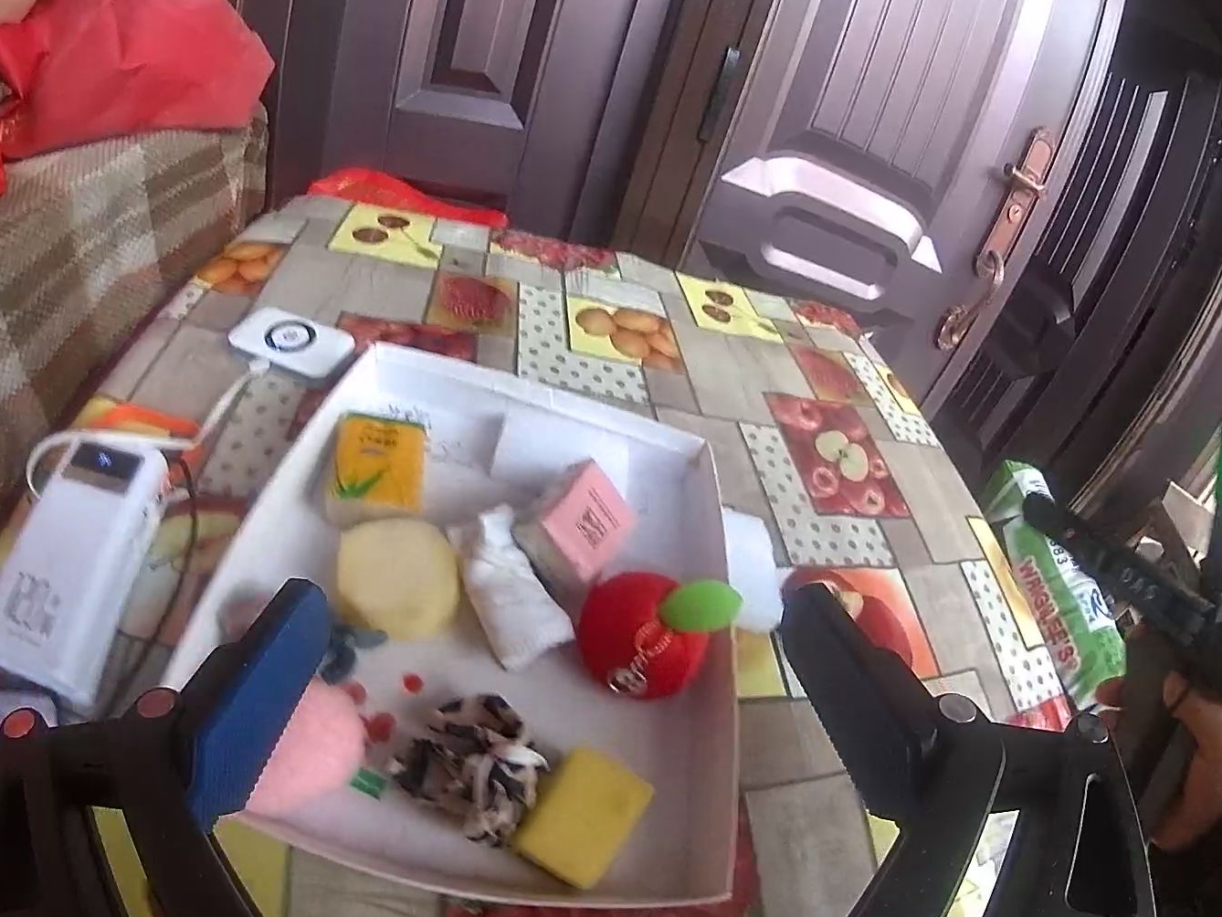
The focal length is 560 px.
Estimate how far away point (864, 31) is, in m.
0.630
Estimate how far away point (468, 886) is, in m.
0.171
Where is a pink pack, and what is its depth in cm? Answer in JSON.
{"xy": [587, 522], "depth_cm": 30.8}
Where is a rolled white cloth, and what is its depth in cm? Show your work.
Pixel: (512, 595)
Opposite edges: (474, 526), (541, 655)
Size in the image = sqrt((541 - 474)^2 + (655 - 526)^2) = 145 px
Physical size: about 7.4 cm
Distance from the camera = focal length * physical size / size in the image = 560 * 7.4 / 145 = 28.6 cm
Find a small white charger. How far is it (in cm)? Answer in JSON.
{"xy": [293, 340], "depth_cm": 39.6}
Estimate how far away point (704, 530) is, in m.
0.353
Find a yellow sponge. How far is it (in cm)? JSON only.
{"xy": [585, 815], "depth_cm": 20.0}
